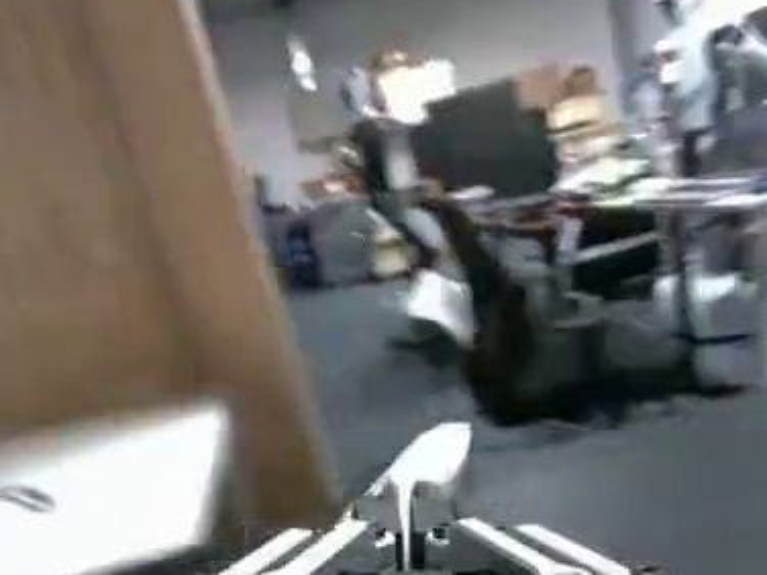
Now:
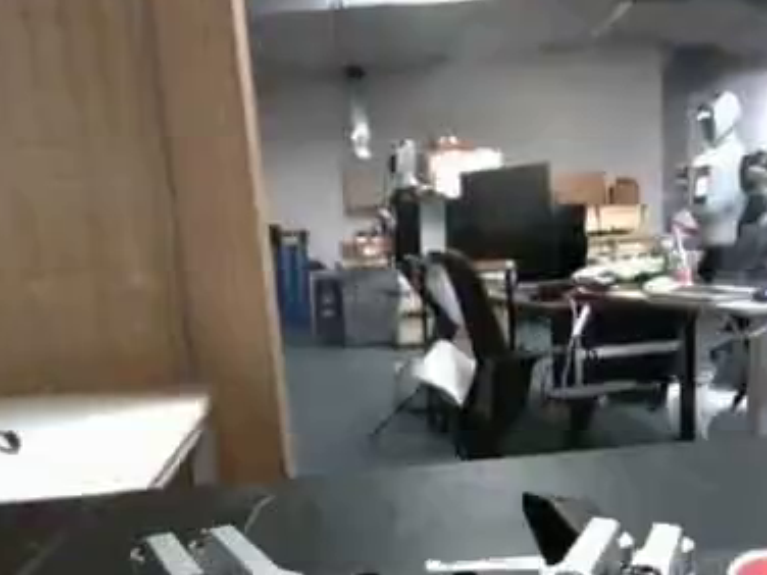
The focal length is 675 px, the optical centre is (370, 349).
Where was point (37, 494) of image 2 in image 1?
[87, 563]
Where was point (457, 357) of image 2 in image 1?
[449, 288]
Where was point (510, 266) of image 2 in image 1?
[490, 193]
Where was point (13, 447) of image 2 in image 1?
[43, 505]
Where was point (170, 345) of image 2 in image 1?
[167, 347]
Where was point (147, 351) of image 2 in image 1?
[146, 358]
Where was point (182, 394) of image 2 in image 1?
[194, 404]
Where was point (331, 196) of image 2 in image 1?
[284, 137]
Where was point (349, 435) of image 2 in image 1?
[350, 382]
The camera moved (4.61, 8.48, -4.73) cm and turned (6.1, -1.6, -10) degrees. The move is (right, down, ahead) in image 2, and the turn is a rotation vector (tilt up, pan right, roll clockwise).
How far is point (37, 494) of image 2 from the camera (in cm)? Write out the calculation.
Same point in image 1: (87, 563)
Lens distortion: small
Without the rotation = (87, 563) rotated by (-6.1, 1.6, 10) degrees = (59, 588)
Shift in y = 588 - 494 = 94 px
Pixels from centre = 588 - 349 = 239 px
Depth = (focal length × move down - pixels from centre × move ahead) / shift = (675 × 8.48 - 239 × (-4.73)) / 94 = (5724 - (-1130.47)) / 94 = 6854.47 / 94 = 72.9 cm
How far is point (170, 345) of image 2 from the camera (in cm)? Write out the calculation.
Same point in image 1: (167, 347)
Lens distortion: small
Without the rotation = (167, 347) rotated by (-6.1, 1.6, 10) degrees = (184, 385)
Shift in y = 385 - 345 = 40 px
Pixels from centre = 385 - 349 = 36 px
Depth = (focal length × move down - pixels from centre × move ahead) / shift = (675 × 8.48 - 36 × (-4.73)) / 40 = (5724 - (-170.28)) / 40 = 5894.28 / 40 = 147.4 cm
